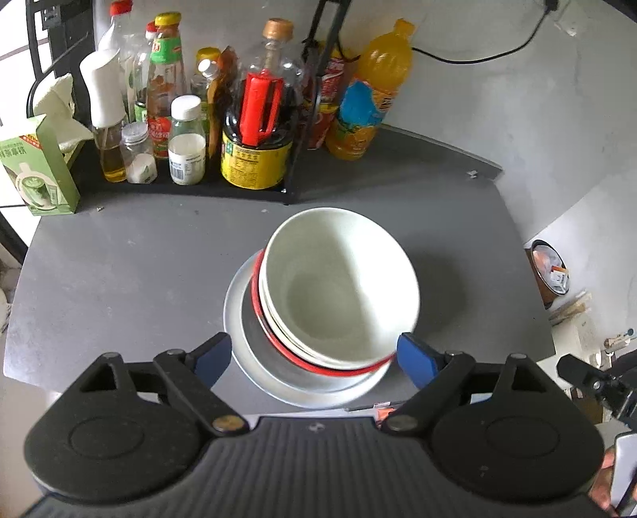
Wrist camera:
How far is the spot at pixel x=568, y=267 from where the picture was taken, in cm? 84.6 cm
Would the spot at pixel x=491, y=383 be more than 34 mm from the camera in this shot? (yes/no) yes
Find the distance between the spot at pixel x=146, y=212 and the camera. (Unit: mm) 384 mm
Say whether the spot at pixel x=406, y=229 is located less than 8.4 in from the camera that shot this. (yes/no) no
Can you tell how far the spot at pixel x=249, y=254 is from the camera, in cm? 40.2 cm
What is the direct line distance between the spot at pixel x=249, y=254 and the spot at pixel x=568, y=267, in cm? 116.9 cm
